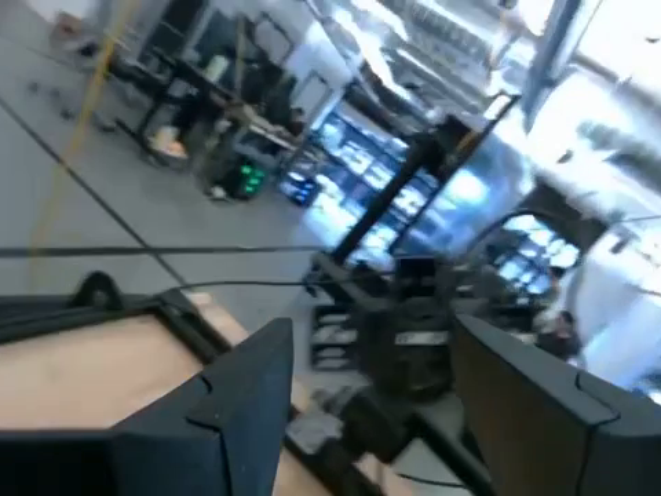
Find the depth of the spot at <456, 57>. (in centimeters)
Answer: About 489.0 centimeters
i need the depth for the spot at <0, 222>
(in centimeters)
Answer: About 212.0 centimeters
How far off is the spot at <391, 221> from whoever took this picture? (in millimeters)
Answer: About 1183 millimeters
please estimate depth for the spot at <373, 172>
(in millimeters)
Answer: About 5428 millimeters
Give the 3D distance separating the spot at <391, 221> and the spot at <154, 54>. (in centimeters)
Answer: About 436.9 centimeters
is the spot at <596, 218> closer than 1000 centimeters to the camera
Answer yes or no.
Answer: Yes
